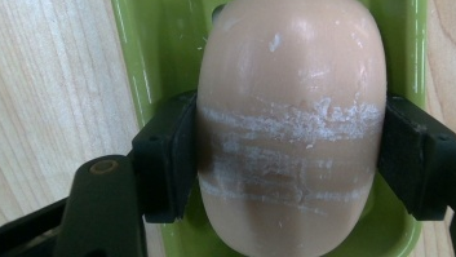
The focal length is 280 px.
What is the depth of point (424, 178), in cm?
6.7
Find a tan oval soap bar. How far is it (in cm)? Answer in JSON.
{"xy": [291, 91], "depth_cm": 6.2}
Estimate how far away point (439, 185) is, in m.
0.067
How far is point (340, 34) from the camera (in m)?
0.064
